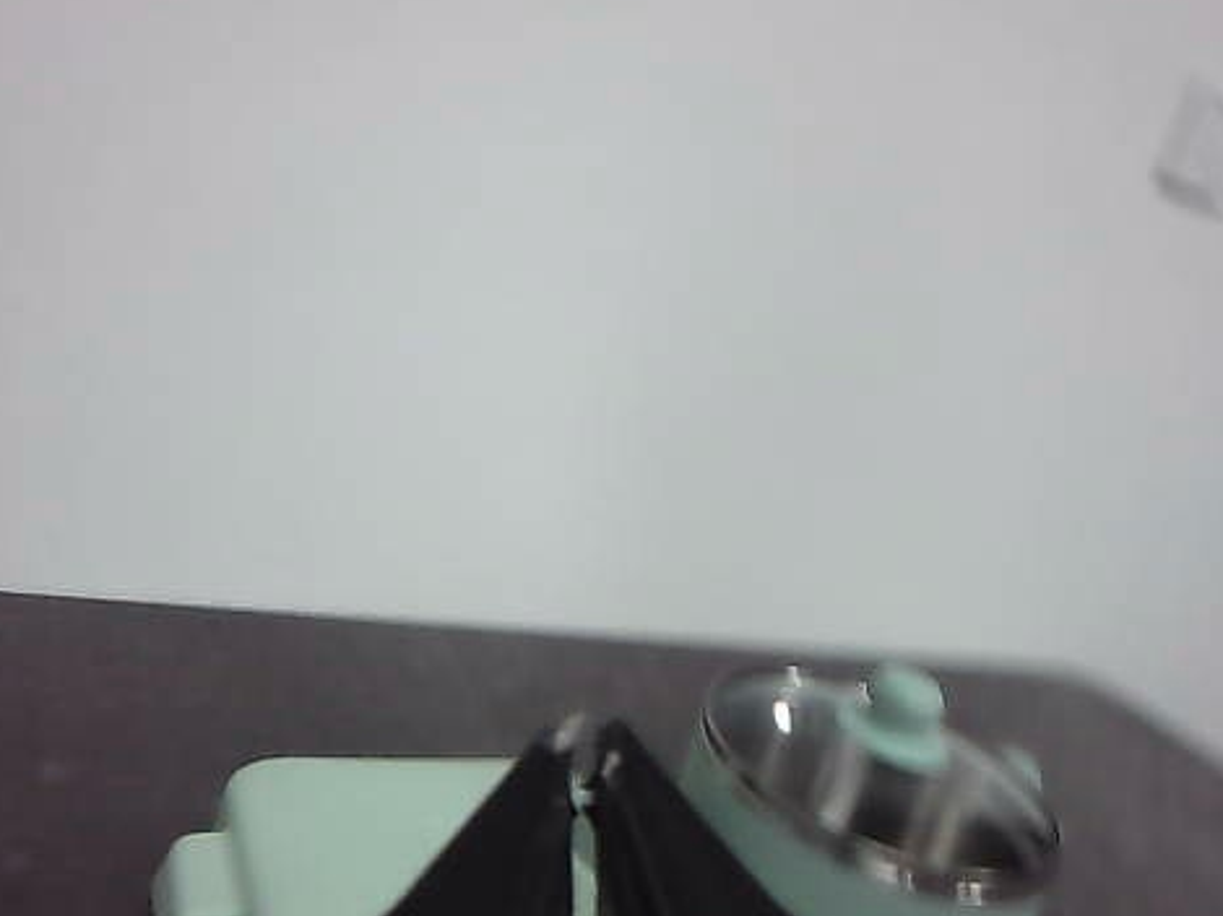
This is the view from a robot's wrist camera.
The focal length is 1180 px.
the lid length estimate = 0.154 metres.
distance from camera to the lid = 0.502 metres.
